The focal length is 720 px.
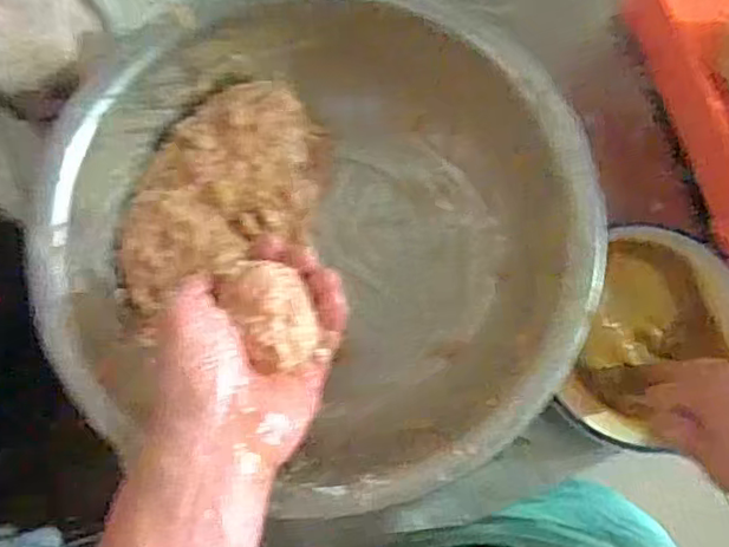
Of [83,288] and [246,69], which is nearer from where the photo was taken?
[83,288]

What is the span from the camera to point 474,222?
0.55 meters

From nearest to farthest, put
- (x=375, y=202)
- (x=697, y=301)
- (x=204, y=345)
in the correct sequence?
(x=204, y=345) → (x=697, y=301) → (x=375, y=202)

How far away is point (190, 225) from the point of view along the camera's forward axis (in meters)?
0.51

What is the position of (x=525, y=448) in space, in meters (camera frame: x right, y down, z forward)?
(0.119, 0.130, 0.530)

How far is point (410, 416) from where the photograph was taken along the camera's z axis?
50.2cm

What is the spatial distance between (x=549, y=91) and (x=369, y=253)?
18.1 cm

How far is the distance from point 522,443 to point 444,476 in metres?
0.13

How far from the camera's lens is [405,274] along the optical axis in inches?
21.69

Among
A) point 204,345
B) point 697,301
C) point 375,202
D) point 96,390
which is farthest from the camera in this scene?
point 375,202

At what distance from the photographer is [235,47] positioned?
530 mm

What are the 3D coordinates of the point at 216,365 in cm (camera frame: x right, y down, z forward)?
(-7.1, 4.4, 34.9)

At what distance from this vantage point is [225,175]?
1.710 feet

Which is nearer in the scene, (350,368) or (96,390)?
(96,390)

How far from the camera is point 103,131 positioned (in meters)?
0.50

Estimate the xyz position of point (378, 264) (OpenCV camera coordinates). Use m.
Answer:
(0.011, -0.007, 0.554)

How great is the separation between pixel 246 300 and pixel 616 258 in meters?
0.29

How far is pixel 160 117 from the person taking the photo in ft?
1.73

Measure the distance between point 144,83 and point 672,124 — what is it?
0.40m

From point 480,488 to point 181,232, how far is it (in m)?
0.28

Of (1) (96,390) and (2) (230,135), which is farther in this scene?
(2) (230,135)

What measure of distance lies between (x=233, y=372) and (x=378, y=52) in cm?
28.6

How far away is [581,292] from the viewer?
44.4cm
